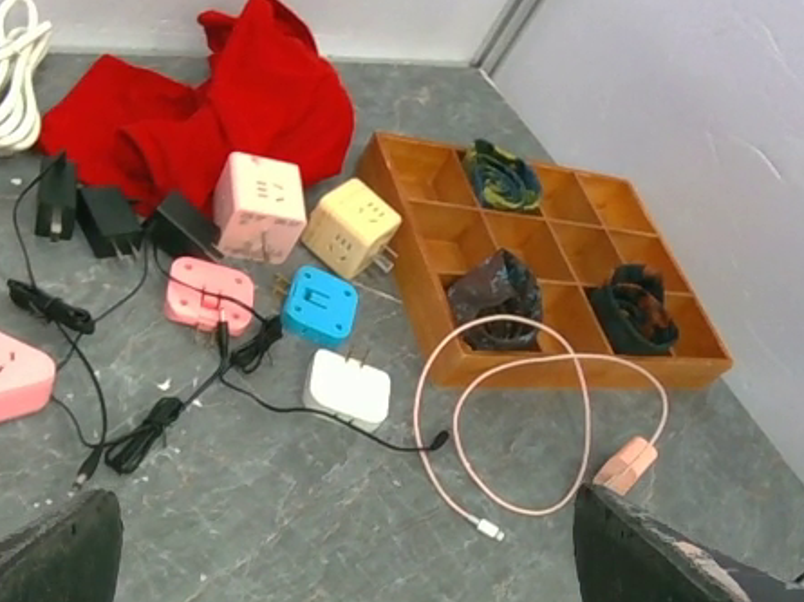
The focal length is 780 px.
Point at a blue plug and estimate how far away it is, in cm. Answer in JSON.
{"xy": [322, 297], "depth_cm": 63.6}
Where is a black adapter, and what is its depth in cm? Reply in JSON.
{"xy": [103, 212], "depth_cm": 57.4}
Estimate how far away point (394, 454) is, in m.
0.601
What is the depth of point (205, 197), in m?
0.630
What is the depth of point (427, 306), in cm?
66.4
